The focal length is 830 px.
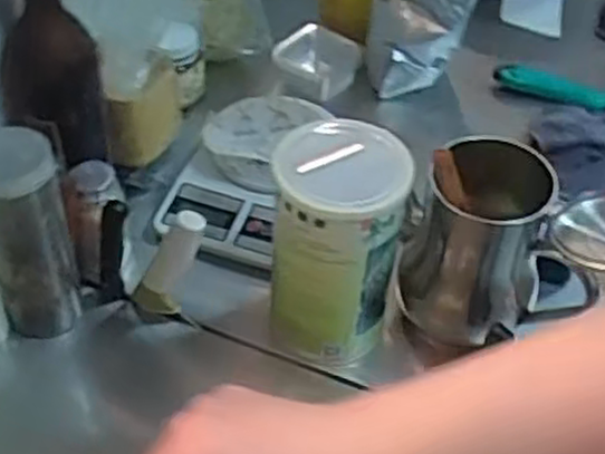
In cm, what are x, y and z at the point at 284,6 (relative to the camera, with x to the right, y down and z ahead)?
(-2.4, -28.4, 106.9)

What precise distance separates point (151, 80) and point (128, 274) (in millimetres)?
194

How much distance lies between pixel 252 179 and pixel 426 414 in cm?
50.4

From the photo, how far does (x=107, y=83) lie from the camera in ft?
2.504

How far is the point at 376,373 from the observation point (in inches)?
29.34

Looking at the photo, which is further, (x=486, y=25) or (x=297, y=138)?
(x=486, y=25)

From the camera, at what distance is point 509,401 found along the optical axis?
1.168 feet

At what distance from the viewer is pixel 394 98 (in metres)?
0.958

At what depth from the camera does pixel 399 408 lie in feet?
1.174

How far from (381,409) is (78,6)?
19.71 inches

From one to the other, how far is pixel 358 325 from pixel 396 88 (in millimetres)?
356

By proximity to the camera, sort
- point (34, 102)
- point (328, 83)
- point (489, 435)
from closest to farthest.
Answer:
point (489, 435) < point (34, 102) < point (328, 83)

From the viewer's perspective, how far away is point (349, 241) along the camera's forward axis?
616 mm

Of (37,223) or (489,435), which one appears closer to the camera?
(489,435)

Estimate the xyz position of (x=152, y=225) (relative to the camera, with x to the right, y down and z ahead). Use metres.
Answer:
(-0.148, -0.001, 0.808)

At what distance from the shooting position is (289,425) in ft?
1.186

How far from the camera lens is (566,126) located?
2.875 ft

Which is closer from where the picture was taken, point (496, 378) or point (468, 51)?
point (496, 378)

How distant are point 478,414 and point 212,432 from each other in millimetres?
115

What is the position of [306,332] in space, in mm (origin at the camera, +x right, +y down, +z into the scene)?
(3, 92, 717)

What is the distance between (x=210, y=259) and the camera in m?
0.802

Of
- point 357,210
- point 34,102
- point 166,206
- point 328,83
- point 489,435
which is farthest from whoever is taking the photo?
point 328,83

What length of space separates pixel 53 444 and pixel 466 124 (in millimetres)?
571
